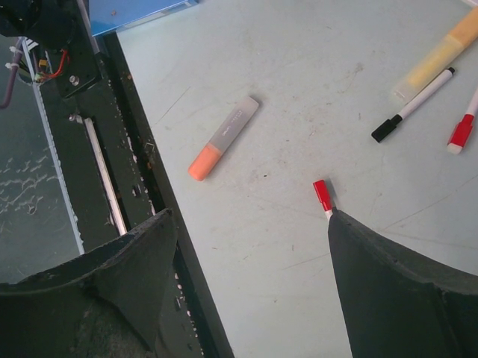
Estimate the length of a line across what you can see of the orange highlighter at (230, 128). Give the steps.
Actual span: about 11.7 cm
Endpoints: (193, 177), (252, 99)
Apparent span = sqrt((252 - 193)^2 + (177 - 99)^2) = 98 px
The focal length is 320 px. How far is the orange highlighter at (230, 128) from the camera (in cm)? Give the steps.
Depth = focal length * actual span / apparent span = 320 * 11.7 / 98 = 38.2 cm
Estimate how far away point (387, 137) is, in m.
0.347
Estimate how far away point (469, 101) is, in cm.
32.8
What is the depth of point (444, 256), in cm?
32.0
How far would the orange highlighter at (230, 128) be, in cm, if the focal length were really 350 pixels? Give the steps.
Depth = focal length * actual span / apparent span = 350 * 11.7 / 98 = 41.8 cm
